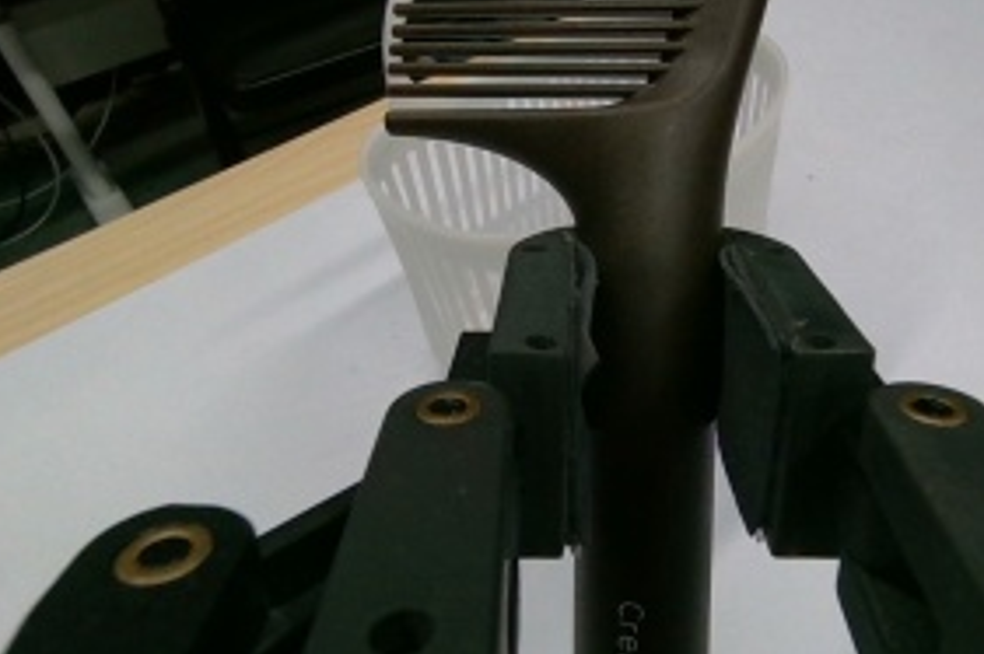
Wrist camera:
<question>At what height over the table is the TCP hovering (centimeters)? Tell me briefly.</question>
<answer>The tool tip's height over the table is 12.9cm.</answer>
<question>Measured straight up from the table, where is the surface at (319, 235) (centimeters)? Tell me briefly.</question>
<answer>Relative to the table, the height of the surface at (319, 235) is 0.0cm.</answer>
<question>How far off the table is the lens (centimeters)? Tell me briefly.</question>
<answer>The lens's height over the table is 20.7cm.</answer>
